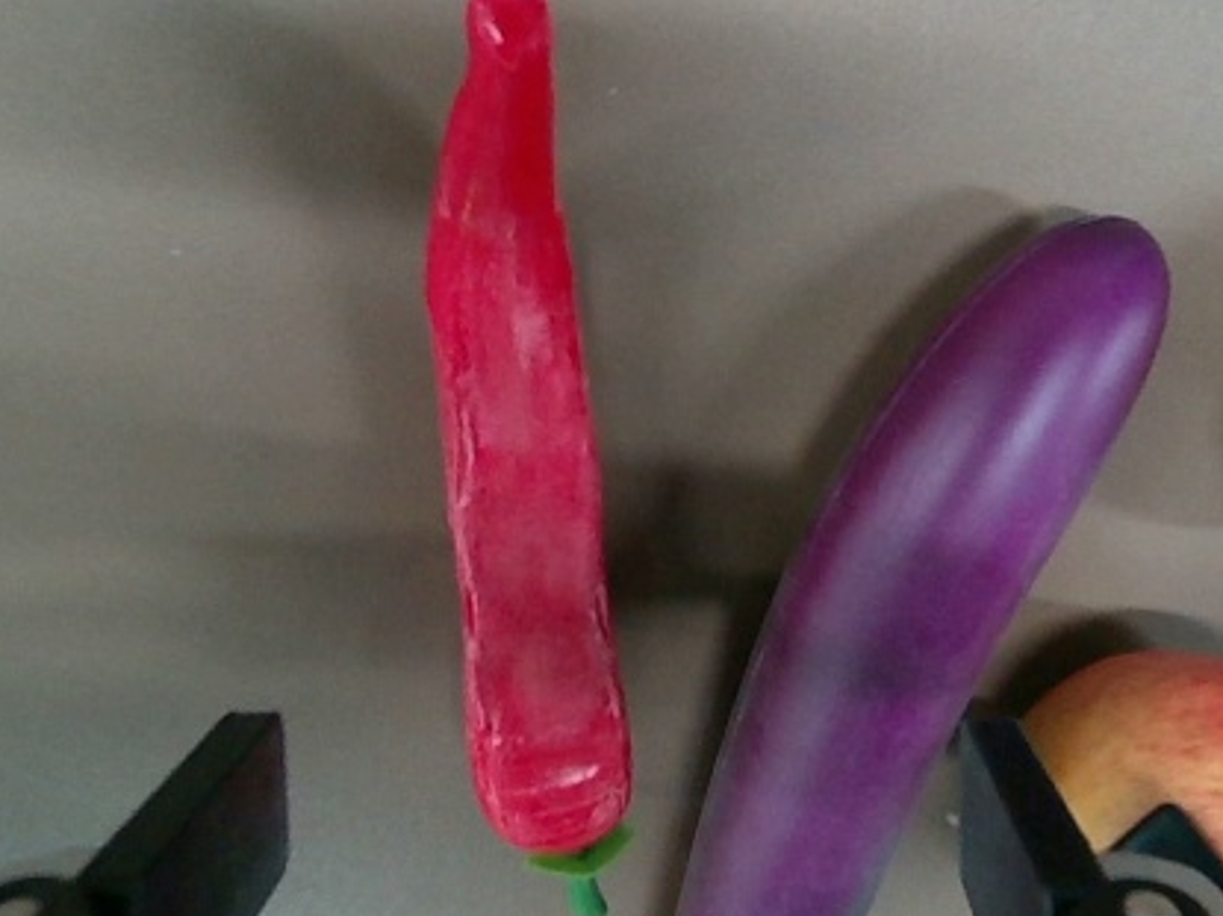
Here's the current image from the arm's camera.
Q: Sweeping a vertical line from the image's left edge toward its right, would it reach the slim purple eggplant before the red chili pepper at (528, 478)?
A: no
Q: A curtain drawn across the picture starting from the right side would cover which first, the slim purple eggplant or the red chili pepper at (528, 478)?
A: the slim purple eggplant
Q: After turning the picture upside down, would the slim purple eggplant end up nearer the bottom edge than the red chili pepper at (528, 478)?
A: no
